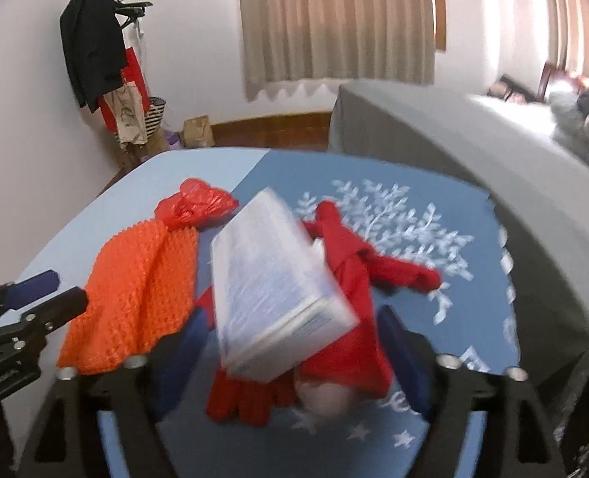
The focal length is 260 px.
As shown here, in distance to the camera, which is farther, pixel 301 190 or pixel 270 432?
pixel 301 190

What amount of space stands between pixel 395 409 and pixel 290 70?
1996 millimetres

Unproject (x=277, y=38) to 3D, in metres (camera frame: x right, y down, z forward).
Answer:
(-0.119, -1.403, 1.422)

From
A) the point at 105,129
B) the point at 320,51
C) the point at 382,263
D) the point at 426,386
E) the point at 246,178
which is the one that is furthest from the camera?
the point at 320,51

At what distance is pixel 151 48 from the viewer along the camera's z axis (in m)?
1.331

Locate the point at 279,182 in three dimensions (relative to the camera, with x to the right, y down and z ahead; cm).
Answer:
(-1.9, -7.0, 32.2)

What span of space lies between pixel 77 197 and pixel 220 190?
131.6cm

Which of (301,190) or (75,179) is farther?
(75,179)

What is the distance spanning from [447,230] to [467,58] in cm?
256.6

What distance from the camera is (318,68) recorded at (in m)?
1.615

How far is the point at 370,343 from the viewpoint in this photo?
0.398 ft

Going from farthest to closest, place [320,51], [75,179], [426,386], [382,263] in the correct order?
[320,51] → [75,179] → [382,263] → [426,386]

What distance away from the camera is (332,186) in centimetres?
30.5

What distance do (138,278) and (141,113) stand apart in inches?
53.37

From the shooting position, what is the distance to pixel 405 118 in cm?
77.9

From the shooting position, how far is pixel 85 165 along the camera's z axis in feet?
3.476

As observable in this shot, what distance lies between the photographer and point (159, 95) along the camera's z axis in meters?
1.619

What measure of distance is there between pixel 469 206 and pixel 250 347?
296 millimetres

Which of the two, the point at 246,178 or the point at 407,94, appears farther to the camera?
the point at 407,94

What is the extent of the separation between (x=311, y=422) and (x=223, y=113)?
2107 mm

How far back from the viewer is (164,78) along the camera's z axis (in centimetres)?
153.3

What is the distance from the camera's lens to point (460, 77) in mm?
1695

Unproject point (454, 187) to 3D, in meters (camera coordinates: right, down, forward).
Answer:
(0.214, -0.070, 0.298)
